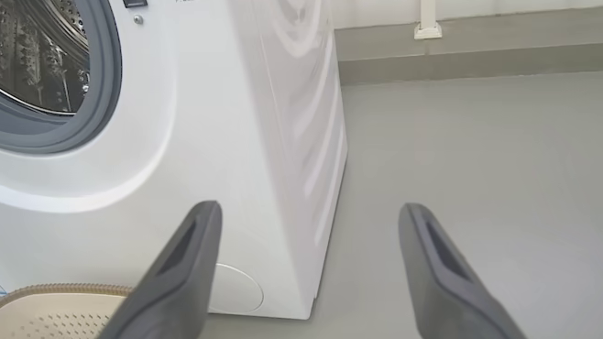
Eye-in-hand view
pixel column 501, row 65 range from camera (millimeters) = 1124
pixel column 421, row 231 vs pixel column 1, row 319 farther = pixel column 1, row 319
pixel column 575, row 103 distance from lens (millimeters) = 980
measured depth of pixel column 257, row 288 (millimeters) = 588
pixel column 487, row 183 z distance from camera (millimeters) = 817
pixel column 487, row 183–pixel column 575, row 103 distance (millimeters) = 347
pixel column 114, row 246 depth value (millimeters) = 595
